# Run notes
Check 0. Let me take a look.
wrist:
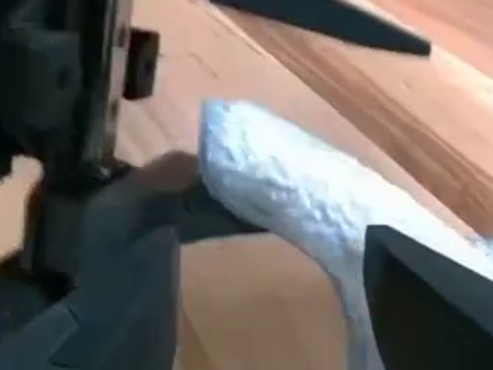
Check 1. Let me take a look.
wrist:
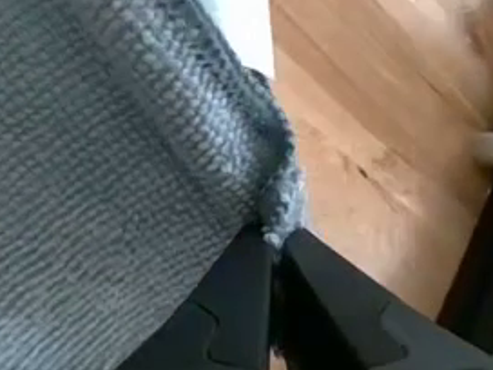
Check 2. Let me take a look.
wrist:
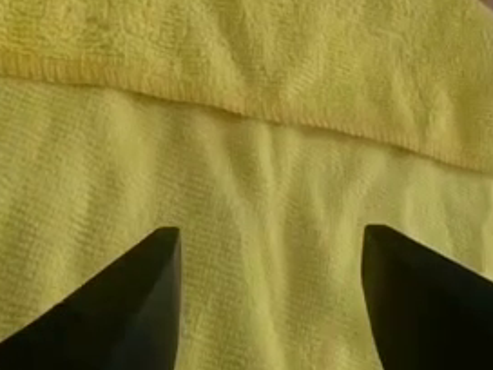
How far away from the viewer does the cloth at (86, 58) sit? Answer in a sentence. The depth is 156 mm.
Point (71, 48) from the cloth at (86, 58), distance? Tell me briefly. Roughly 5 mm in a straight line.
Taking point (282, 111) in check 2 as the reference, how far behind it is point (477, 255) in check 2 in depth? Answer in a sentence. My estimate is 46 mm.
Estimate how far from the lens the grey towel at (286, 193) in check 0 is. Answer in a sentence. It's roughly 141 mm from the lens.
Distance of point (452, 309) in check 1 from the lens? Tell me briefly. Looks like 213 mm.
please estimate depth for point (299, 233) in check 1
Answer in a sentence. Its depth is about 103 mm.
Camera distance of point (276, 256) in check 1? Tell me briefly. About 92 mm.
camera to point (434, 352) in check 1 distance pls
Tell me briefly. About 64 mm from the camera.
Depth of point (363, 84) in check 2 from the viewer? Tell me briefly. 217 mm.
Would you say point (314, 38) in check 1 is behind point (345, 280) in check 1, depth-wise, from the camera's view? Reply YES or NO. YES.
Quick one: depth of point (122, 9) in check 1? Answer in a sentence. It's roughly 109 mm from the lens.
